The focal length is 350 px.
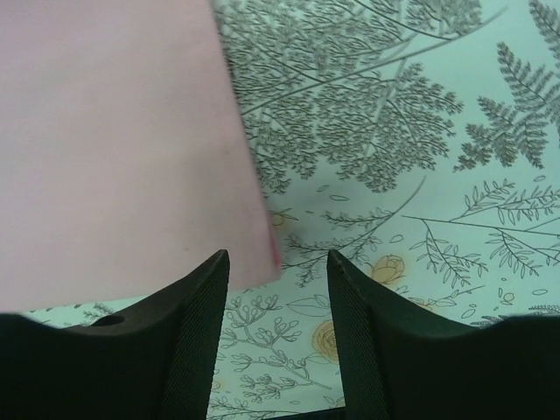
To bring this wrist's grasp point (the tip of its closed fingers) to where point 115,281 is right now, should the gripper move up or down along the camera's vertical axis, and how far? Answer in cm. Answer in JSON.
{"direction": "down", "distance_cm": 2.0}

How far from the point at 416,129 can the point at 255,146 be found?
0.073m

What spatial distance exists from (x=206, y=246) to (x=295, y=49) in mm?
106

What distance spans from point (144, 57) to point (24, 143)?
0.074m

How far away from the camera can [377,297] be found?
0.092m

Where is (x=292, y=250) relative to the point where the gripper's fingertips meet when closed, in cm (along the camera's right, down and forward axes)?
(0.8, 0.0, 3.4)

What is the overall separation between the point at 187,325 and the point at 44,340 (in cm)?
4.7

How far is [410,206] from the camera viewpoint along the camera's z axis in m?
0.170

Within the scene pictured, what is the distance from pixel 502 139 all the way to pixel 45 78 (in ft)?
0.669

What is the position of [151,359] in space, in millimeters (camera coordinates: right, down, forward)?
(-23, 26, 62)

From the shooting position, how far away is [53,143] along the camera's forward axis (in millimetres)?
161

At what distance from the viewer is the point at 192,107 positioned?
15.1 centimetres

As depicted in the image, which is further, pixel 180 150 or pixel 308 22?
pixel 180 150

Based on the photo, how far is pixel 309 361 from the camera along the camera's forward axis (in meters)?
0.221

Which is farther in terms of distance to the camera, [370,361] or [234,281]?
[234,281]

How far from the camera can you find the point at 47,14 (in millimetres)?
136

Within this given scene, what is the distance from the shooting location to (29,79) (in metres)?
0.148

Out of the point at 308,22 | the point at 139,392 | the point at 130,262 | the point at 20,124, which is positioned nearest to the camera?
the point at 139,392

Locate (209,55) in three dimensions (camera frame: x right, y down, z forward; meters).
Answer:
(-0.029, -0.066, 0.142)

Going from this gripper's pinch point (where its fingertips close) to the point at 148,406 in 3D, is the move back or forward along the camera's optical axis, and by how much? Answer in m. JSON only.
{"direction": "back", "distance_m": 0.083}

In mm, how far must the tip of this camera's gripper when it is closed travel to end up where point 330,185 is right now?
45

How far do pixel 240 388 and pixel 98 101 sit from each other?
0.648 ft

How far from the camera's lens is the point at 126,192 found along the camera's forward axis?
171 millimetres

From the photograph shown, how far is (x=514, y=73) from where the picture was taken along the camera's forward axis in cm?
14.1

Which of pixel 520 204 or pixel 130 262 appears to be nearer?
pixel 520 204

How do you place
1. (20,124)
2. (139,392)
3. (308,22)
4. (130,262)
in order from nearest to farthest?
(139,392)
(308,22)
(20,124)
(130,262)

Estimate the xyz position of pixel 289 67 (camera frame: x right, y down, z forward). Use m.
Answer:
(0.004, -0.061, 0.143)
